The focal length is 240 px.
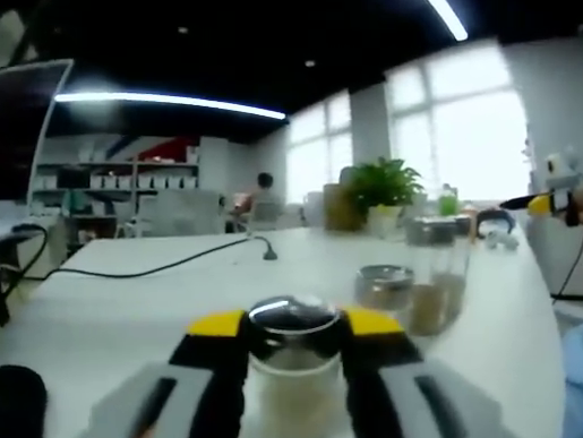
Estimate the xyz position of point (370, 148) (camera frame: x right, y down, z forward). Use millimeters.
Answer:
(1051, -925, 2922)

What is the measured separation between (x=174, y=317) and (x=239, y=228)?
282.2 centimetres

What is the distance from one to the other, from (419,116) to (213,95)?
320.6 cm

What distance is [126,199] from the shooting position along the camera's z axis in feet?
12.927

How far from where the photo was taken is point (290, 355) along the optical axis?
89 mm

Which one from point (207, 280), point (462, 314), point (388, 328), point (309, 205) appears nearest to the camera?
point (388, 328)

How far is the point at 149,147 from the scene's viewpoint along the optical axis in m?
4.240

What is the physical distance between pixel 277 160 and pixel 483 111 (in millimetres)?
3897

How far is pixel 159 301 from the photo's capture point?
29.4cm

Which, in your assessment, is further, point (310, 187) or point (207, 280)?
point (310, 187)

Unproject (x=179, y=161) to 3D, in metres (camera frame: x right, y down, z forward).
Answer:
(-2.410, -1.211, 4.573)

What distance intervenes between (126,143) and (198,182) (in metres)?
1.905

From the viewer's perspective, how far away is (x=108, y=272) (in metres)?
0.389

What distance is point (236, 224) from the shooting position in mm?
3000

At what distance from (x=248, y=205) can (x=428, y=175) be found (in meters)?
2.159

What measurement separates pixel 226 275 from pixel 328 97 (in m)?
3.810

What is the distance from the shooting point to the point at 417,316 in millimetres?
202

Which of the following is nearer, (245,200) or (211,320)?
(211,320)

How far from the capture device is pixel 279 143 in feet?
15.580

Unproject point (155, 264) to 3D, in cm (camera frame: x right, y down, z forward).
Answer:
(-33.0, 11.3, 50.2)

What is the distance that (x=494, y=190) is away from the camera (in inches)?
66.13

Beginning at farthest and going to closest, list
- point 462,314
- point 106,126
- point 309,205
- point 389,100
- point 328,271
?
point 106,126 → point 389,100 → point 309,205 → point 328,271 → point 462,314

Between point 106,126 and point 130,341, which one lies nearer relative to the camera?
point 130,341
